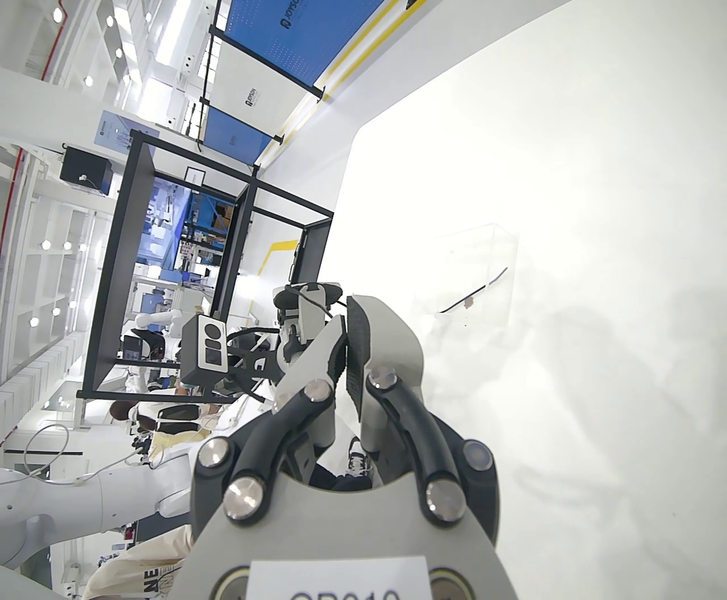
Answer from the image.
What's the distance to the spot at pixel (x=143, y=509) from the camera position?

16.0 in, roughly.

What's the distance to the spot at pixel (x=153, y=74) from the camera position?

149.5 in, roughly.

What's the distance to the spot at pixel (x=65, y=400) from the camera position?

127.8 in, roughly.

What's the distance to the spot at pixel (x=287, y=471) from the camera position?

2.8 in, roughly.

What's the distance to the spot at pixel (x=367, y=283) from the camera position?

19.5 in, roughly.

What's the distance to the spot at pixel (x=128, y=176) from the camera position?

29.4 in, roughly.

